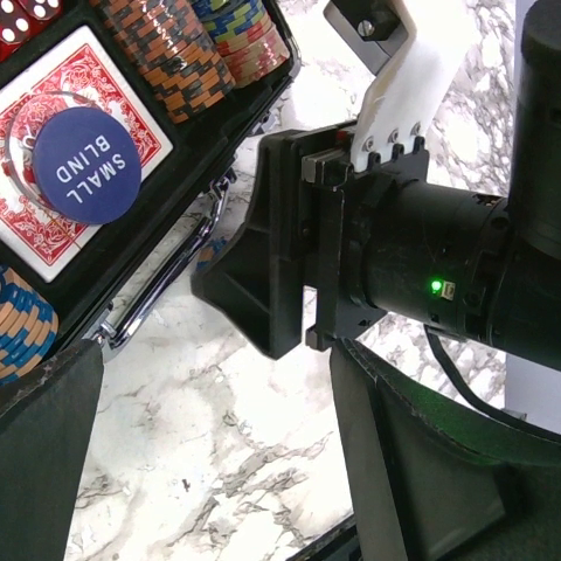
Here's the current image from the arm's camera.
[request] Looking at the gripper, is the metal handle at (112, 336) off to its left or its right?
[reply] left
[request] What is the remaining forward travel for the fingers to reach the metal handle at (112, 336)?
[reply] approx. 6.3 cm
